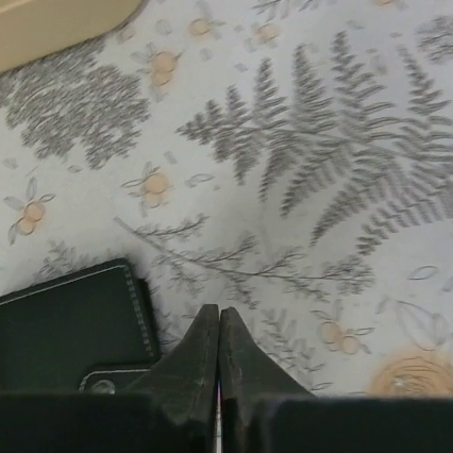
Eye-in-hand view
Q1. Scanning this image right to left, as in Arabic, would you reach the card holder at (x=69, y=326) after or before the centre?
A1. after

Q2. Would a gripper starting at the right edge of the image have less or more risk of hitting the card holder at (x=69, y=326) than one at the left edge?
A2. less

